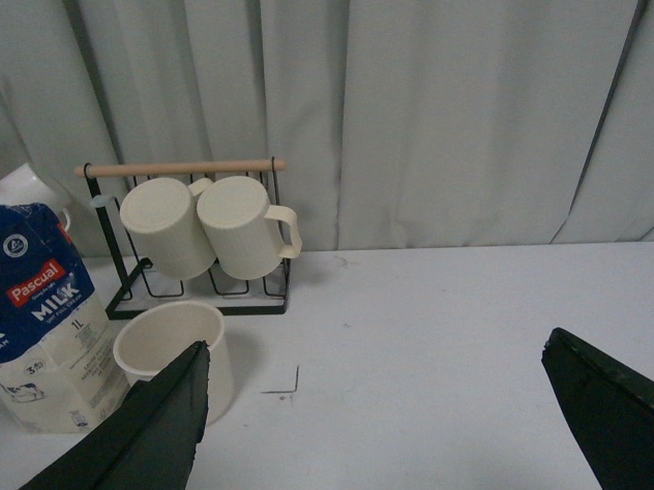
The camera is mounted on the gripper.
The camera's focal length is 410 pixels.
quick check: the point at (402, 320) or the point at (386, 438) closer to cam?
the point at (386, 438)
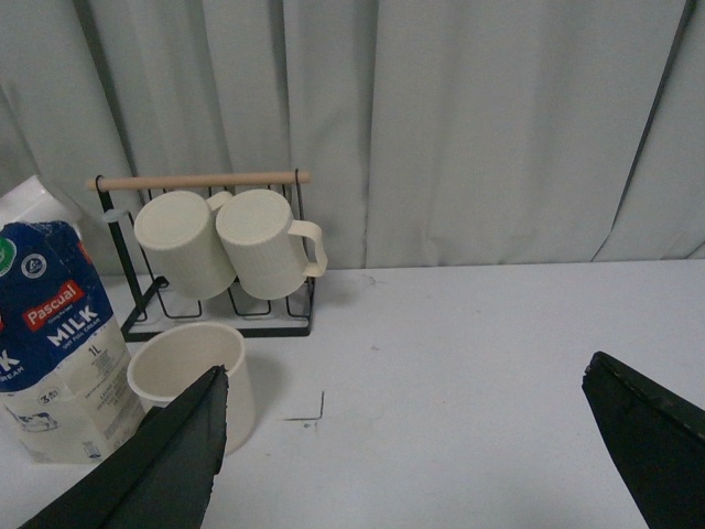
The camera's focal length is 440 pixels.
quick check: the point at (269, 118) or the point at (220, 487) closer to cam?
the point at (220, 487)
